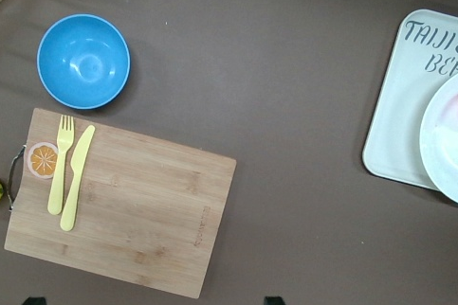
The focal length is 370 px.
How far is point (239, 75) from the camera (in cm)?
58.1
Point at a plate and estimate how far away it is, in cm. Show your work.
Pixel: (446, 152)
Endpoints: (449, 79), (449, 198)
Apparent size = 198 - 79 = 119 px
Real size: about 18.9 cm
Depth = focal length * real size / apparent size = 370 * 18.9 / 119 = 58.8 cm
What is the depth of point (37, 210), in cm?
59.1
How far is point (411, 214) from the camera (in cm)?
59.7
